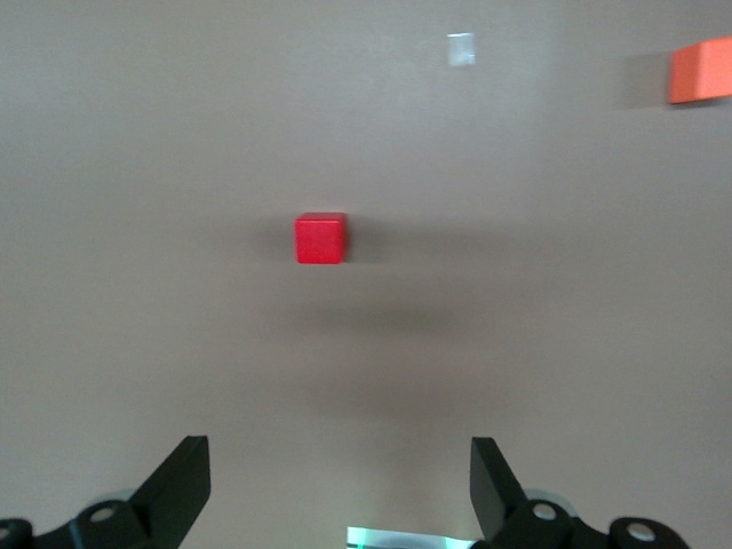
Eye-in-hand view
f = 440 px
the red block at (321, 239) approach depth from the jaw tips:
12 in
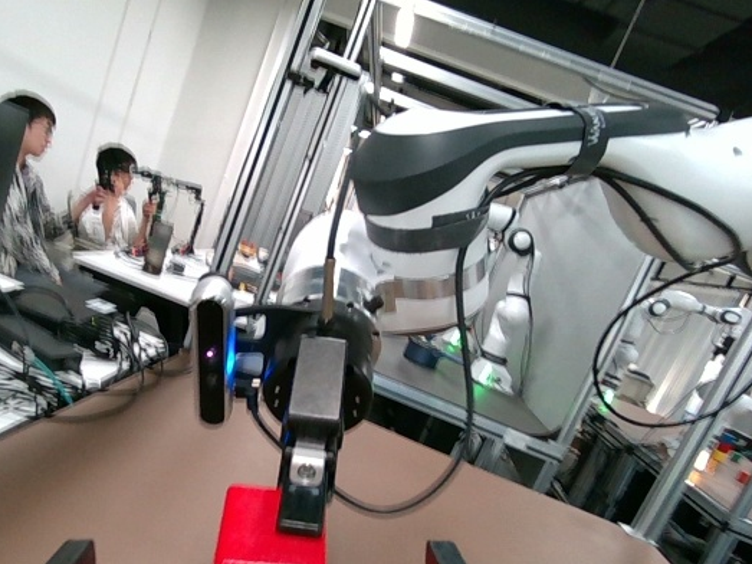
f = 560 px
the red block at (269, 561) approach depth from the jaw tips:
5 in
